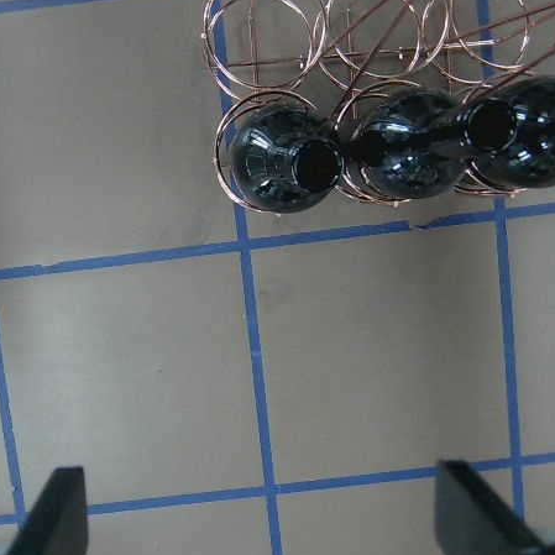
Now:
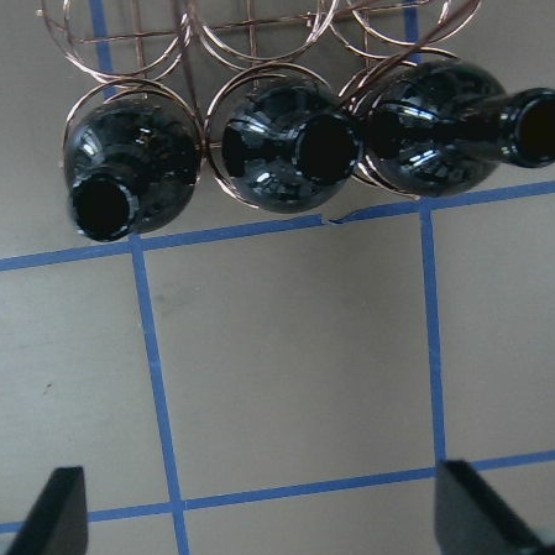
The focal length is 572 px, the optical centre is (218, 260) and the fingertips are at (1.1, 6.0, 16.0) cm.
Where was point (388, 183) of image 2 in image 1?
[489, 181]
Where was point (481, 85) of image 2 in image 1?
out of view
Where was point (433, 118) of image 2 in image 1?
[543, 119]
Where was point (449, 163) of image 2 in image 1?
[550, 159]
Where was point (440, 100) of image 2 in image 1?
[546, 106]
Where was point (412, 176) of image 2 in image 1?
[518, 168]
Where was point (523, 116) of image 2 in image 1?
out of view
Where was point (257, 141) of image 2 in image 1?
[396, 136]
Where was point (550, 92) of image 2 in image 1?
out of view
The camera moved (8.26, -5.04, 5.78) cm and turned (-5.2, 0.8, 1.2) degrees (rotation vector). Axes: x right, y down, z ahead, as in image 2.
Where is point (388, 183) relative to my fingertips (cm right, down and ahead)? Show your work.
In image 1: (489, 181)
Lens distortion: small
With the camera's turn undone = (489, 181) rotated by (5.2, -0.8, -1.2) degrees = (482, 122)
Disparity in x = 482 − 388 = 94 px
Pixels from centre = 482 − 218 = 264 px
Depth = (focal length × move right − pixels from centre × move ahead) ÷ disparity = (572 × 8.26 − 264 × 5.78) ÷ 94 = (4724.72 − 1525.92) ÷ 94 = 3198.8 ÷ 94 = 34.0 cm
Right of the camera = (x − centre x) × depth ÷ focal length = (388 − 218) × 34.0 ÷ 572 = 10.1 cm
Down from the camera = (y − centre y) × depth ÷ focal length = (183 − 260) × 34.0 ÷ 572 = -4.6 cm
From the fingertips = (right, down, depth) − fingertips = (10.1, -4.6, 34.0) − (1.1, 6.0, 16.0) = (9.0, -10.6, 18.0) cm
Between the fingers? no
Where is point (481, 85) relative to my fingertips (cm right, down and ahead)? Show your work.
In image 1: out of view, so can't triangulate
Depth ≈ 27.6 cm
Right of the camera = (x − centre x) × depth ÷ focal length = (481 − 218) × 27.6 ÷ 572 = 12.7 cm
Down from the camera = (y − centre y) × depth ÷ focal length = (85 − 260) × 27.6 ÷ 572 = -8.4 cm
From the fingertips = (right, down, depth) − fingertips = (12.7, -8.4, 27.6) − (1.1, 6.0, 16.0) = (11.6, -14.4, 11.6) cm
Between the fingers? no
